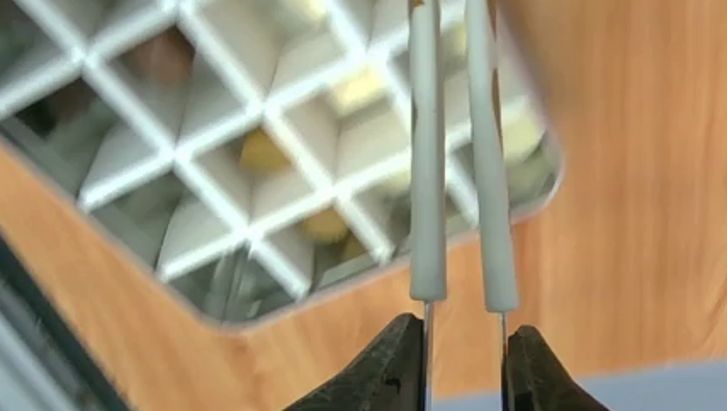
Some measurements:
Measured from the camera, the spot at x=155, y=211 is 329mm away.
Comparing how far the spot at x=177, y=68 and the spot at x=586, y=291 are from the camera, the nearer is the spot at x=177, y=68.
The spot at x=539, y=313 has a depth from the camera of 424mm.
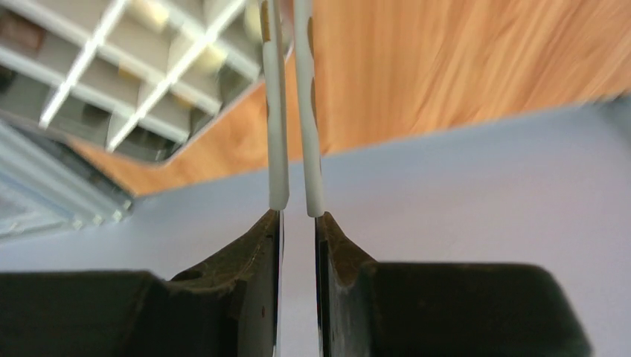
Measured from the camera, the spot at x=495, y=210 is 410mm away.
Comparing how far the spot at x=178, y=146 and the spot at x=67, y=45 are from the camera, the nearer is the spot at x=67, y=45.
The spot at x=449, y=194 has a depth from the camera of 429mm.
